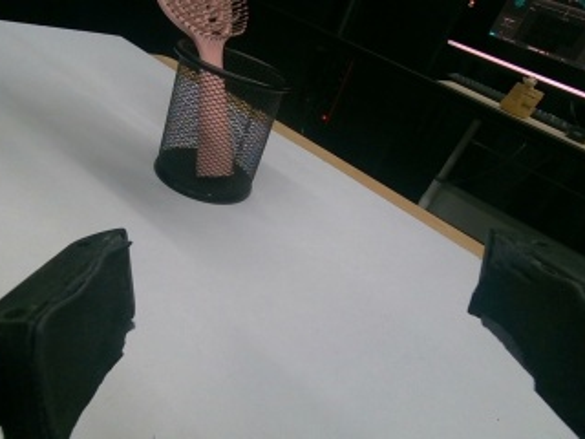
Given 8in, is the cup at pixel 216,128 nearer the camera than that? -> no
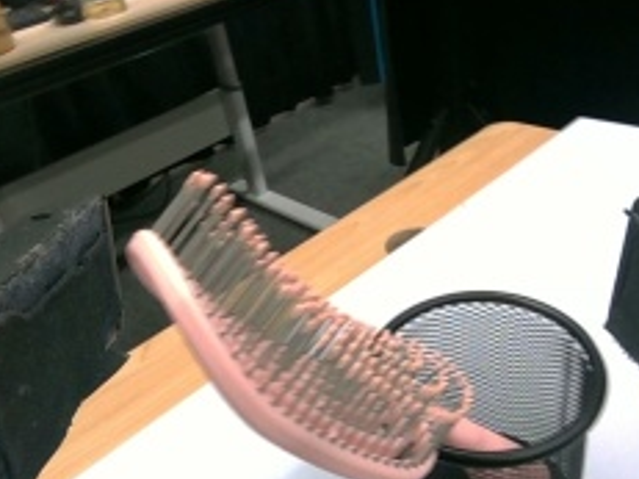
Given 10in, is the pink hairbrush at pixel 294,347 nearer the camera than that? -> yes
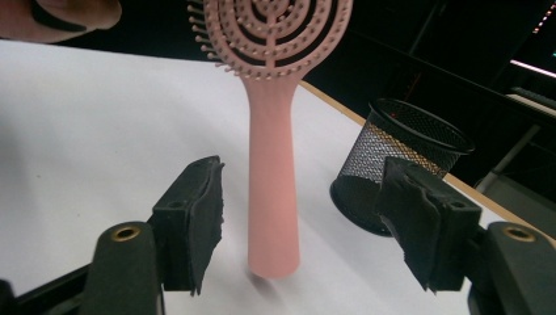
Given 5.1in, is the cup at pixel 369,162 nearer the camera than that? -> no
